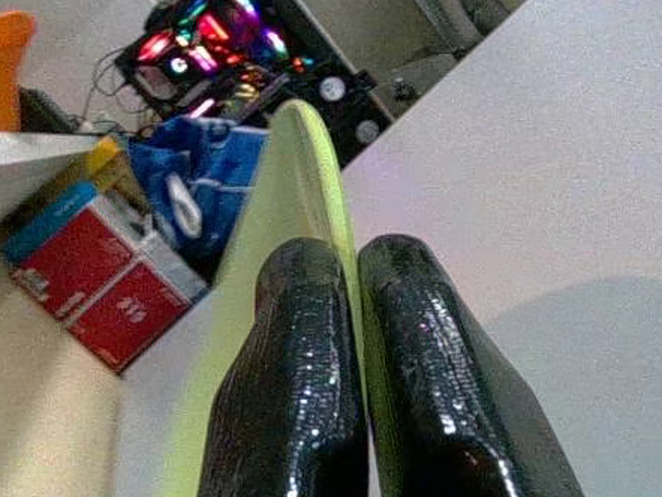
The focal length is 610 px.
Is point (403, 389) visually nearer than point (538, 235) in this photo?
Yes

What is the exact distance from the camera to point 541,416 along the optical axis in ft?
0.22

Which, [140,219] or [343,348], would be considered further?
[140,219]

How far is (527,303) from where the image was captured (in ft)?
1.14

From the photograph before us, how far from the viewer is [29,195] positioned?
2.874 feet

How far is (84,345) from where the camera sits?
34.63 inches

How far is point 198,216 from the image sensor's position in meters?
0.91

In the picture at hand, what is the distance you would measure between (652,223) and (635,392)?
4.34 inches

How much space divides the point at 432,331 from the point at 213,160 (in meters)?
0.93

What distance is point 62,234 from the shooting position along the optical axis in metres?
0.85

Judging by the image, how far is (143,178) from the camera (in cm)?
97.2

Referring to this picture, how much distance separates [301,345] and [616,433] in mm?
222

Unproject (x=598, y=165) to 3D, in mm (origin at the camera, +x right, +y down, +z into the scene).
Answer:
(177, -55, 405)

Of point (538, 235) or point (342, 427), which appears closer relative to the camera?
point (342, 427)

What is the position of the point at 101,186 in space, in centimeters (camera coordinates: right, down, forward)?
(-38.7, -10.4, 99.3)

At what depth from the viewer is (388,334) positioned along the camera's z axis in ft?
0.24

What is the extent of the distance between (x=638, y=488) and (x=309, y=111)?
183 millimetres

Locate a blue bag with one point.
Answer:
(189, 187)
